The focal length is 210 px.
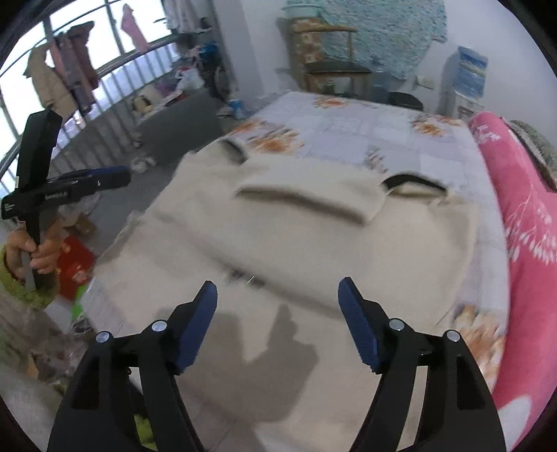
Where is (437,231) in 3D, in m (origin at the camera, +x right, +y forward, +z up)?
(0.196, 0.207, 0.001)

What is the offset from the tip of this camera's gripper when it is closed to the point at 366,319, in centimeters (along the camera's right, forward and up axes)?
(3.6, -5.1, 0.1)

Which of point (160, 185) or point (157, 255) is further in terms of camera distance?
point (160, 185)

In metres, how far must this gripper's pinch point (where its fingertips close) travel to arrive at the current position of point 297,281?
0.082

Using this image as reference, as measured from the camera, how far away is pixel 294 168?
301 millimetres

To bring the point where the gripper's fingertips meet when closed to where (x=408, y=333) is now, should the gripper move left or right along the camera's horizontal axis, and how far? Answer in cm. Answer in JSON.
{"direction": "right", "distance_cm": 5.1}

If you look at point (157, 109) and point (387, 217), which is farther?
point (157, 109)

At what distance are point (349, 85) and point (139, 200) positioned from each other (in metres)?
1.908

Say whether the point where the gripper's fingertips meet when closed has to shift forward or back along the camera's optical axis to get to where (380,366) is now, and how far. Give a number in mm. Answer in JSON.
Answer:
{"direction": "back", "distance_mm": 70}

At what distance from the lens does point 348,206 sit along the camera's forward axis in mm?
241

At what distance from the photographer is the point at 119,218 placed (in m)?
1.222

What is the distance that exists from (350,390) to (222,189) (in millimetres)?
301

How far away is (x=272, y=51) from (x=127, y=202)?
5.556 feet

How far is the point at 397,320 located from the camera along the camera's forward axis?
7.4cm

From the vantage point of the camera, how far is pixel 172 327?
0.243ft

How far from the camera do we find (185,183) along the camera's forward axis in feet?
1.094

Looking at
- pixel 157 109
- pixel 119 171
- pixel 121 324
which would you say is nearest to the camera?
pixel 119 171

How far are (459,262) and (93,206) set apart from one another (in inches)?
89.38

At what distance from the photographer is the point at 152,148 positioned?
4.298ft

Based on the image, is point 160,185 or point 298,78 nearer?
point 160,185

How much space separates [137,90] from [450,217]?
2882mm

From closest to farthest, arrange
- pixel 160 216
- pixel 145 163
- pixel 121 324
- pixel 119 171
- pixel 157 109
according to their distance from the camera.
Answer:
pixel 119 171
pixel 121 324
pixel 160 216
pixel 157 109
pixel 145 163

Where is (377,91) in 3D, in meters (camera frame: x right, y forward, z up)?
(0.831, 1.332, 1.135)

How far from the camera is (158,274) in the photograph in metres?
0.257

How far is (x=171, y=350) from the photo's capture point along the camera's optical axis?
0.209 ft

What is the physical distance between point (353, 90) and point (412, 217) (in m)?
1.664

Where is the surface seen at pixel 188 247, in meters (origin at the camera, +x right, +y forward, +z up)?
(-0.116, 0.274, -0.020)
